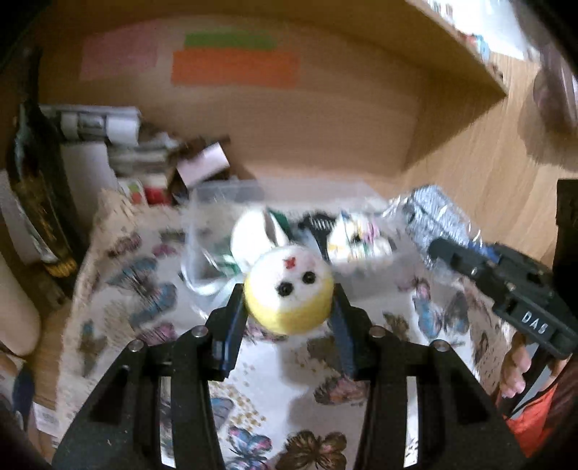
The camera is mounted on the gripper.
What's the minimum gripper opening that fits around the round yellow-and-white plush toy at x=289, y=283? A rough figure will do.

44mm

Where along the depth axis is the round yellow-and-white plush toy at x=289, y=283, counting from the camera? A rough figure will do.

Roughly 100mm.

